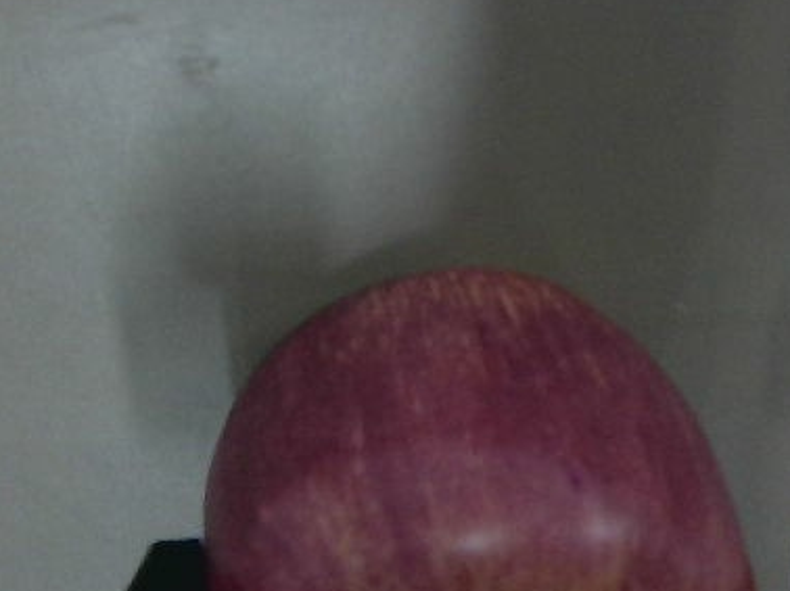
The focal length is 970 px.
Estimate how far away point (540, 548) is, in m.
0.119
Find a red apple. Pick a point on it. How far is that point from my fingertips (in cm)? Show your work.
Where the fingertips would meet: pixel (496, 555), depth ≈ 16.0 cm
Red apple: pixel (469, 508), depth ≈ 12.0 cm
Forward = object depth − fingertip depth = 12.0 − 16.0 = -4.0 cm
Right of the fingertips ≈ -0.7 cm
Down from the fingertips ≈ -2.0 cm
Straight-line distance = √(forward² + right² + down²) = √((-4.0)² + (-0.7)² + (-2.0)²) = 4.5 cm
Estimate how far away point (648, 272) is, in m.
0.168
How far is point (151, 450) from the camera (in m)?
0.174
